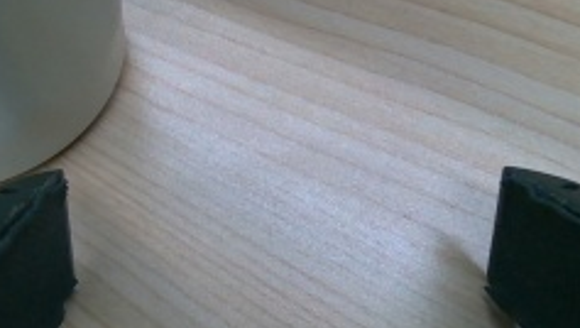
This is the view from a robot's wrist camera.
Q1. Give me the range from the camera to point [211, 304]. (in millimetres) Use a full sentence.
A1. Measured from the camera, point [211, 304] is 98mm away.

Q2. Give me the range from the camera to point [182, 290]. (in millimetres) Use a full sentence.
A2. Measured from the camera, point [182, 290] is 99mm away.

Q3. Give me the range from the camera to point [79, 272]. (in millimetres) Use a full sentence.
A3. Measured from the camera, point [79, 272] is 98mm away.

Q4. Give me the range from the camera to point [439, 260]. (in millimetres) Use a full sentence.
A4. Measured from the camera, point [439, 260] is 108mm away.

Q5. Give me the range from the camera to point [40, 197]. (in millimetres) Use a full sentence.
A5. Measured from the camera, point [40, 197] is 71mm away.

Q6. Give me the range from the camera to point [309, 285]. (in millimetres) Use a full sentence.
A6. Measured from the camera, point [309, 285] is 102mm away.

